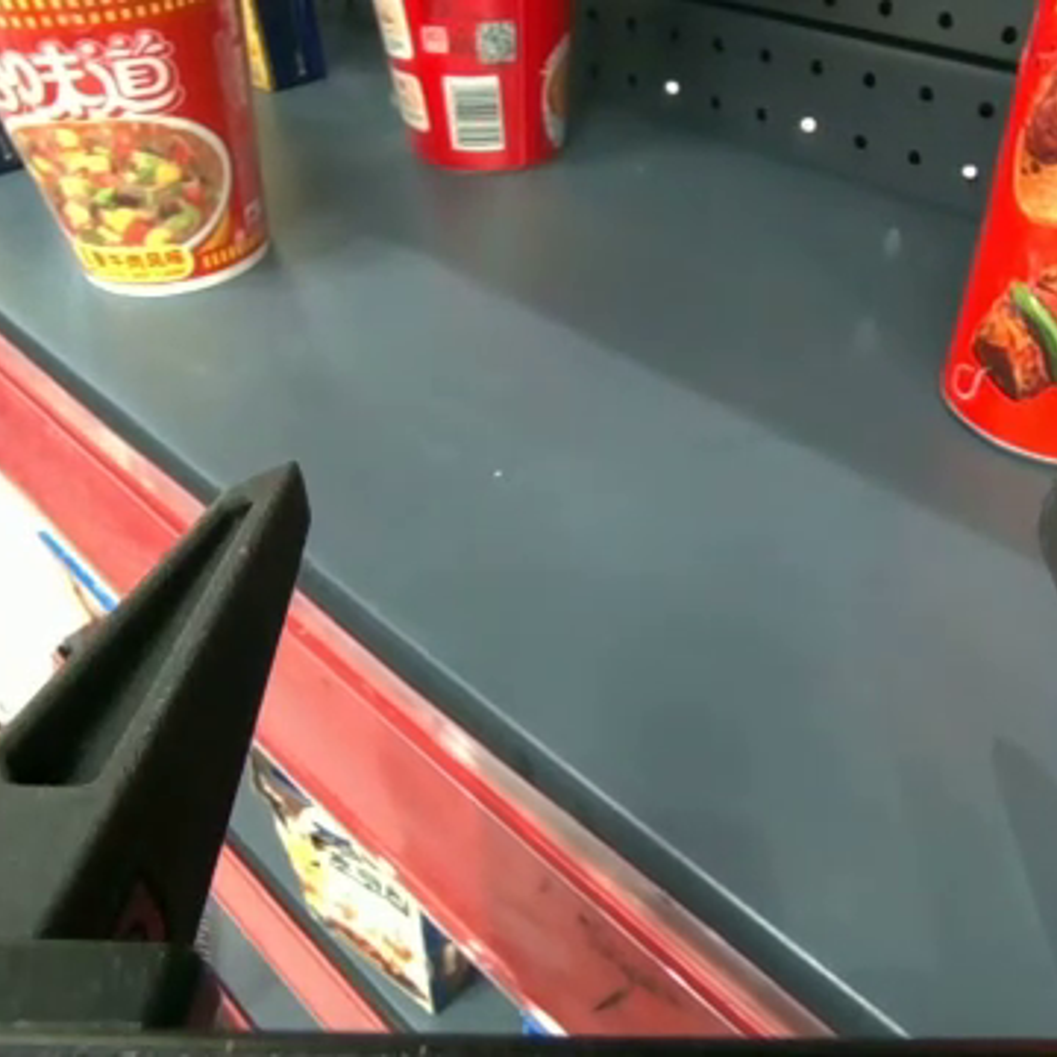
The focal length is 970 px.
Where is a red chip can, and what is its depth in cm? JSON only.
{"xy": [477, 48], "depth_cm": 34.5}
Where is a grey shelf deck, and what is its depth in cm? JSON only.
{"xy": [670, 544], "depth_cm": 22.4}
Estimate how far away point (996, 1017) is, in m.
0.154
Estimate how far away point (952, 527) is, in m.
0.228
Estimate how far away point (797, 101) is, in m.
0.382
